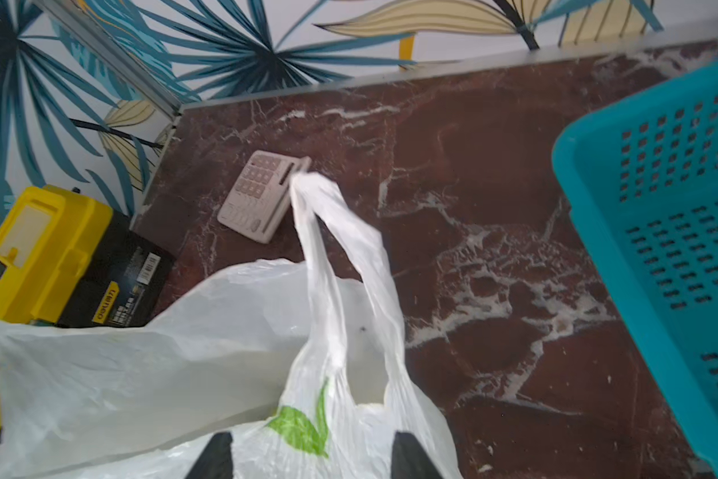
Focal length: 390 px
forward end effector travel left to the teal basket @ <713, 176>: 0.233 meters.
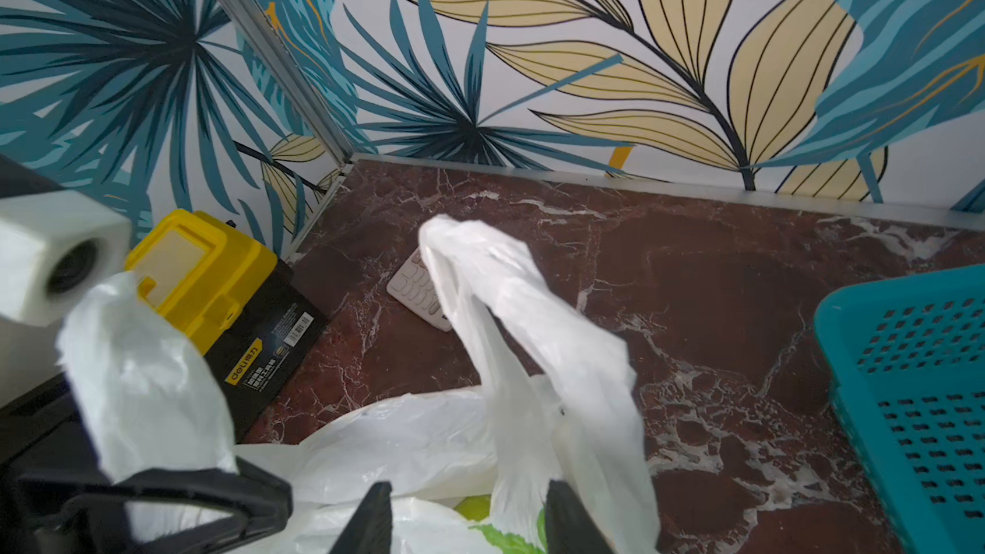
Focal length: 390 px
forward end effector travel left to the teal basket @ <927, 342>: 0.178 meters.
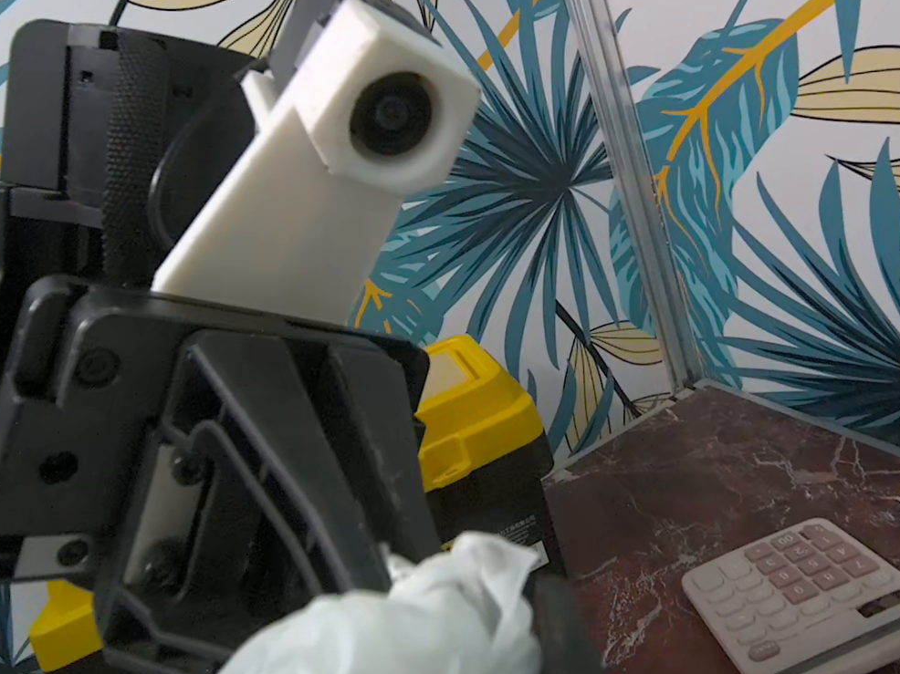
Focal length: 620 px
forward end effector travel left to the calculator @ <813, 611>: 0.187 meters.
